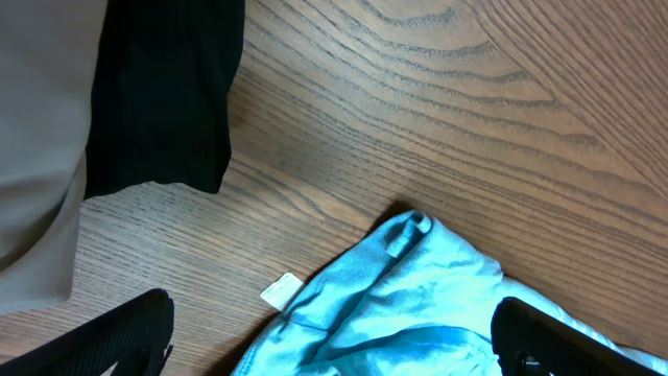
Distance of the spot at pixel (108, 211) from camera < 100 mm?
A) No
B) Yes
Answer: A
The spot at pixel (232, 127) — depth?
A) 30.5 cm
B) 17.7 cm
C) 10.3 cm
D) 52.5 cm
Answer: B
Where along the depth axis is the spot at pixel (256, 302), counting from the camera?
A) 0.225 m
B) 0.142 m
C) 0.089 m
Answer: A
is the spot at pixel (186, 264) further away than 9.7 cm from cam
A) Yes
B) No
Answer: A
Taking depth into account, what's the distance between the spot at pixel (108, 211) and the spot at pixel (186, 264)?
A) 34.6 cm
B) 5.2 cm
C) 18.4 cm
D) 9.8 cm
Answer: B
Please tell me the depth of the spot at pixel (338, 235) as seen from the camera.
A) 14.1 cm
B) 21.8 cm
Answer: B
